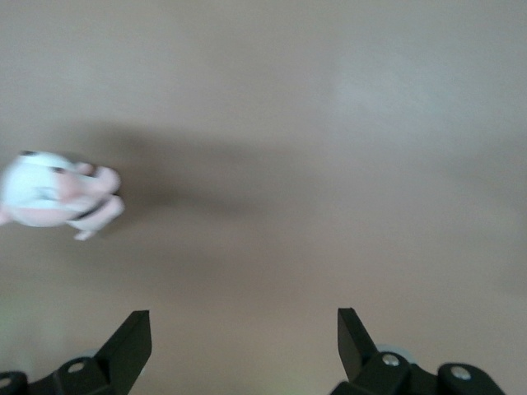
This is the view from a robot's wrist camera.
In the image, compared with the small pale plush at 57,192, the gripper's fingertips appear lower.
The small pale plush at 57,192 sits 42.0 cm from the gripper's fingertips.
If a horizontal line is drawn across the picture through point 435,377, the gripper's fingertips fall above it.
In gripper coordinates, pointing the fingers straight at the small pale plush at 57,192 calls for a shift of 28.9 cm to the left and 3.4 cm up.
